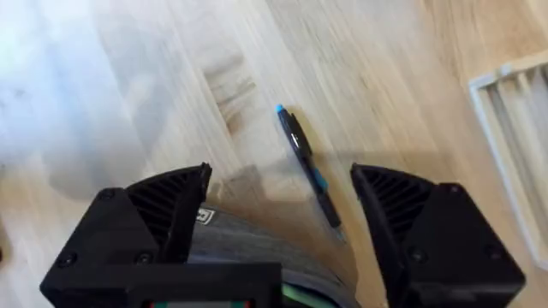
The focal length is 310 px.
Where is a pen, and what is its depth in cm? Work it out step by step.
Location: (306, 162)
Endpoints: (281, 105), (339, 225)
Size in pixels = √((339 − 281)² + (225 − 105)²) = 133 px
Actual size ≈ 13.2 cm
Distance = focal length × actual size ÷ size in pixels = 310 × 13.2 ÷ 133 = 30.8 cm
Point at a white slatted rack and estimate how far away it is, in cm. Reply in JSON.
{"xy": [514, 120], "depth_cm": 29.0}
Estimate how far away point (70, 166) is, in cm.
34.4
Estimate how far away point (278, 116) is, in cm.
31.8
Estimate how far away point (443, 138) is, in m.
0.308
